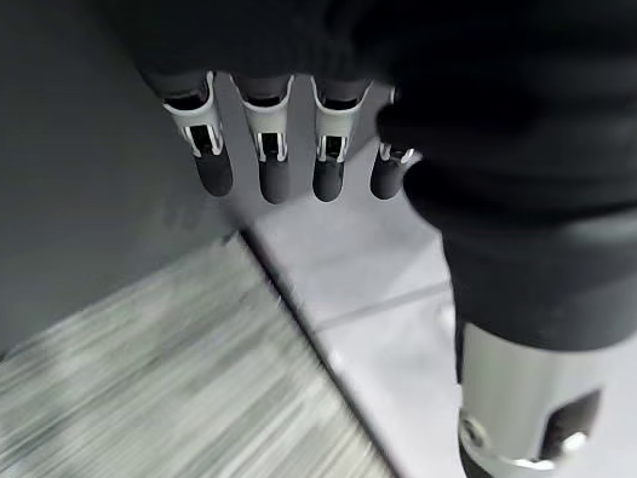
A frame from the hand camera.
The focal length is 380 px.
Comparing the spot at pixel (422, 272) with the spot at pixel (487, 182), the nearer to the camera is the spot at pixel (487, 182).
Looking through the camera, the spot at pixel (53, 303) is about 166 mm away.
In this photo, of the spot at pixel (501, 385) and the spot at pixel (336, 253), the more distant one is the spot at pixel (336, 253).
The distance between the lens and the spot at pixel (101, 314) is 565 mm.
